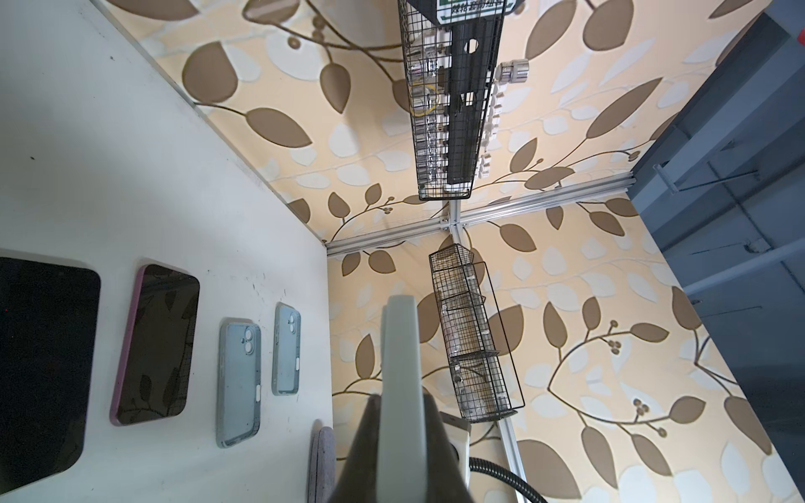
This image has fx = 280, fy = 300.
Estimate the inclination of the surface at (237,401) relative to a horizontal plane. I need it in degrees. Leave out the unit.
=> 1
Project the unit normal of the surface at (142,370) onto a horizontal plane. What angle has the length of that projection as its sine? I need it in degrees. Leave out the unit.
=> 2
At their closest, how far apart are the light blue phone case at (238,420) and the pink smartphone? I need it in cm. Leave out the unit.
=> 6
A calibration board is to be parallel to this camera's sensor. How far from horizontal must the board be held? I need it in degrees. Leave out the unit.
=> 85
